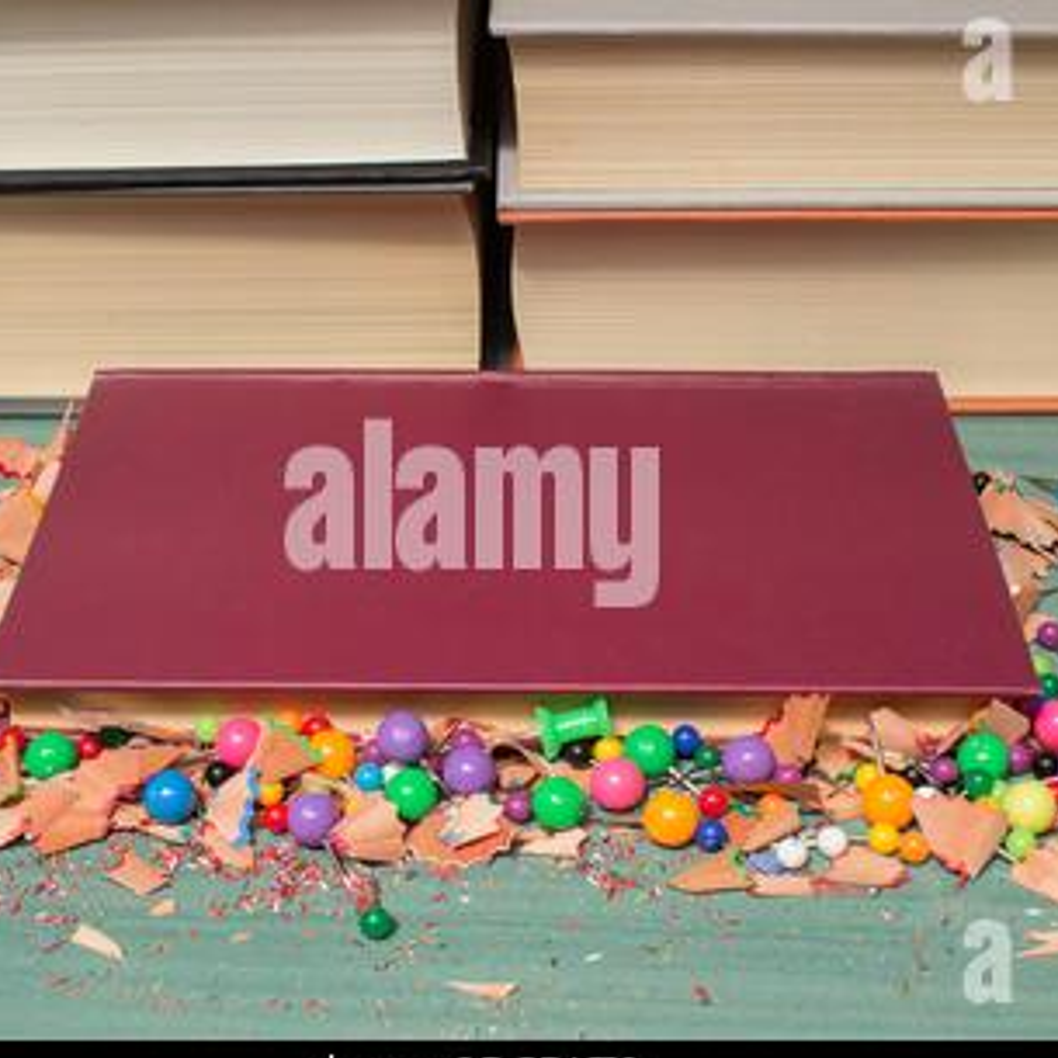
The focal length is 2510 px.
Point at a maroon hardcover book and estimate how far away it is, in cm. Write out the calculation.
Position in the image: (518, 539)
Opposite edges: (39, 539), (986, 539)
Size in pixels = 986 − 39 = 947 px
Real size ≈ 17.3 cm
Distance = focal length × real size ÷ size in pixels = 2510 × 17.3 ÷ 947 = 45.9 cm
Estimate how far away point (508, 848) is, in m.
0.42
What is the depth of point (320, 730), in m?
0.44
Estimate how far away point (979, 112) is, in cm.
47.1
